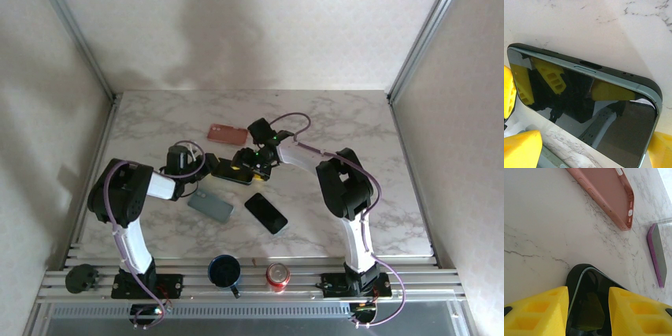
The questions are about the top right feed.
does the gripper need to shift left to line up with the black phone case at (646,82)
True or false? False
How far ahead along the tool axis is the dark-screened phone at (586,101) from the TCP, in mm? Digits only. 15
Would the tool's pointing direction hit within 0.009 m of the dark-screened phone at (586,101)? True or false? False
